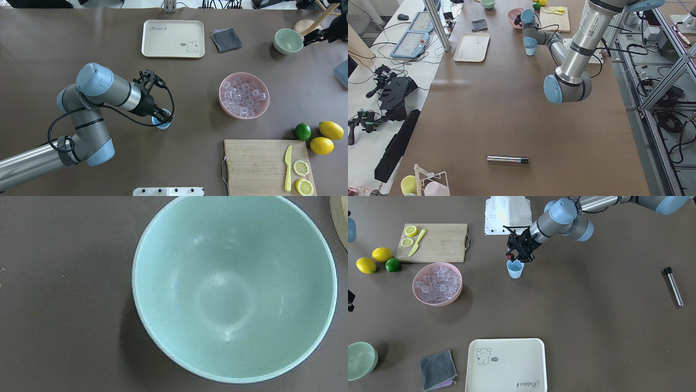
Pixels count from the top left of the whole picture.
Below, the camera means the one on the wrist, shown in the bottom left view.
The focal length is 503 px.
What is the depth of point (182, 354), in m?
0.320
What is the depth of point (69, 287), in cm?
37.2
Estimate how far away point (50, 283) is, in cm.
37.2
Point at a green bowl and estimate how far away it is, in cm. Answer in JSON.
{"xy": [235, 280], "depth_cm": 37.1}
